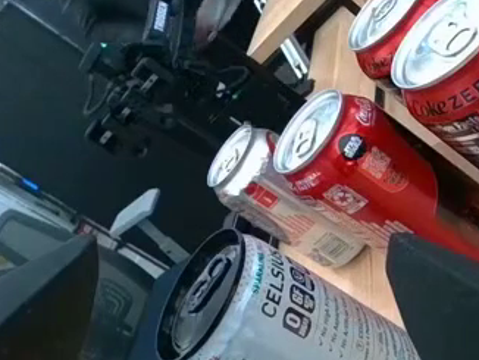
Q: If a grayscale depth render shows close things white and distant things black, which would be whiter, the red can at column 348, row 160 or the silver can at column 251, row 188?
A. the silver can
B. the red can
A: B. the red can
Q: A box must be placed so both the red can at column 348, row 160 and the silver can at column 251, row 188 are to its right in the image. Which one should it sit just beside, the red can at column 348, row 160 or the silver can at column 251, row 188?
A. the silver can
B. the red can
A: A. the silver can
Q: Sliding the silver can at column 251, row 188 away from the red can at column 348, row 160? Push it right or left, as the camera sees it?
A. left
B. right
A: A. left
